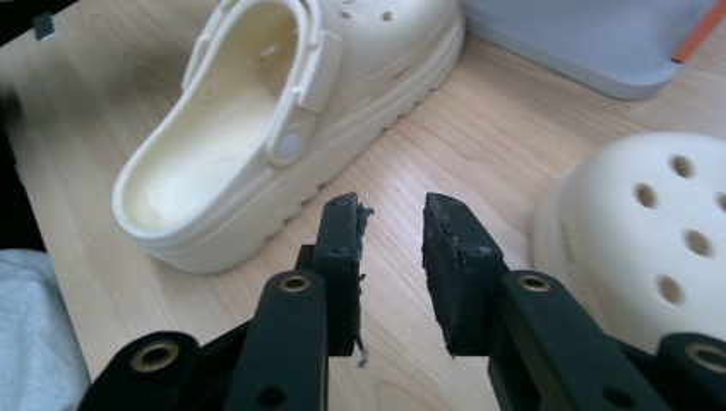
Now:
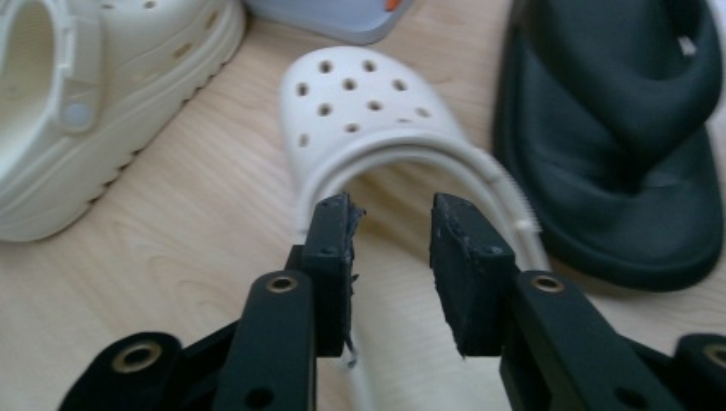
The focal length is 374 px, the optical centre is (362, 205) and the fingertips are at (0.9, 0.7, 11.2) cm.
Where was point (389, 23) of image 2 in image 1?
[671, 79]
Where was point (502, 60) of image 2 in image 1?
out of view
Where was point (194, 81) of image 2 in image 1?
[400, 108]
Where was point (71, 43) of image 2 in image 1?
[312, 64]
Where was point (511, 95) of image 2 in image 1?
out of view
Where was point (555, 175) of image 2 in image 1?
out of view
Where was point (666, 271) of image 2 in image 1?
out of view
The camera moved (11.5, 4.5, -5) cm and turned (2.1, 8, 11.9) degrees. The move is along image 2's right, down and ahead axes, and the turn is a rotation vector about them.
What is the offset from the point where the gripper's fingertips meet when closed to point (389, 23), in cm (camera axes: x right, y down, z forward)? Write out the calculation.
In image 1: (671, 79)
Lens distortion: small
With the camera's turn undone = (671, 79) rotated by (-2.1, -8, -11.9) degrees = (562, 55)
Shift in x = 562 - 389 = 173 px
Pixels from centre = 562 - 362 = 200 px
Depth = (focal length * move right - pixels from centre * move ahead) / shift = (374 * 11.5 - 200 * (-5)) / 173 = (4301 - (-1000)) / 173 = 5301 / 173 = 30.6 cm
Right of the camera = (x - centre x) * depth / focal length = (389 - 362) * 30.6 / 374 = 2.2 cm
Down from the camera = (y - centre y) * depth / focal length = (23 - 205) * 30.6 / 374 = -14.9 cm
From the fingertips = (right, down, depth) - fingertips = (2.2, -14.9, 30.6) - (0.9, 0.7, 11.2) = (1.3, -15.6, 19.4) cm
Between the fingers? no
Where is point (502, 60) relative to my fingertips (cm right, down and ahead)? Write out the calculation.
In image 1: out of view, so can't triangulate
Depth by eye ≈ 25.6 cm
Right of the camera = (x - centre x) * depth / focal length = (502 - 362) * 25.6 / 374 = 9.6 cm
Down from the camera = (y - centre y) * depth / focal length = (60 - 205) * 25.6 / 374 = -9.9 cm
From the fingertips = (right, down, depth) - fingertips = (9.6, -9.9, 25.6) - (0.9, 0.7, 11.2) = (8.7, -10.6, 14.4) cm
Between the fingers? no
